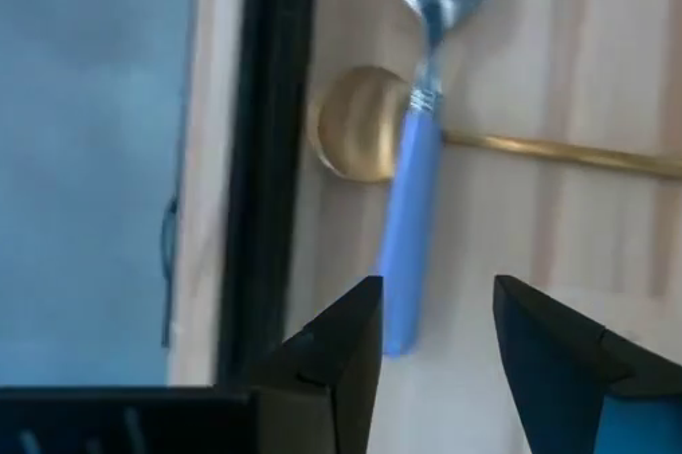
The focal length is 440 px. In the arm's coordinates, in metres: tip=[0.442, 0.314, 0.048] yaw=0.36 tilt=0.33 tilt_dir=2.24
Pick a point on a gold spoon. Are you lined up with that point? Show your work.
Gold spoon: at (356, 117)
Where the gripper would land: (445, 270)
Gap right in the image ≈ -0.028 m
Gap up in the image ≈ 0.051 m
Image right, in the arm's axes = (cos(yaw), sin(yaw)) = (cos(0.36), sin(0.36)) = (0.936, 0.352)
Image up, in the arm's axes = (-sin(yaw), cos(yaw)) = (-0.352, 0.936)
Move = gap right · image right + gap up · image up = -0.028 · (0.936, 0.352) + 0.051 · (-0.352, 0.936) = (-0.044, 0.038) m
Goal = tip + move = (0.442, 0.314) + (-0.044, 0.038) = (0.398, 0.352) m
Length of the move = √((-0.044)² + 0.038²) = 0.058 m
Lined up (within 0.02 m)? 0.058 ≥ 0.02, so no
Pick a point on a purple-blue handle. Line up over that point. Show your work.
Purple-blue handle: at (404, 239)
Where the gripper would land: (445, 270)
Gap right in the image ≈ -0.013 m
Gap up in the image ≈ 0.011 m
Image right, in the arm's axes = (cos(yaw), sin(yaw)) = (cos(0.36), sin(0.36)) = (0.936, 0.352)
Image up, in the arm's axes = (-sin(yaw), cos(yaw)) = (-0.352, 0.936)
Move = gap right · image right + gap up · image up = -0.013 · (0.936, 0.352) + 0.011 · (-0.352, 0.936) = (-0.016, 0.006) m
Goal = tip + move = (0.442, 0.314) + (-0.016, 0.006) = (0.426, 0.320) m
Length of the move = √((-0.016)² + 0.006²) = 0.017 m
Already lined up (within 0.02 m)? 0.017 < 0.02, so yes
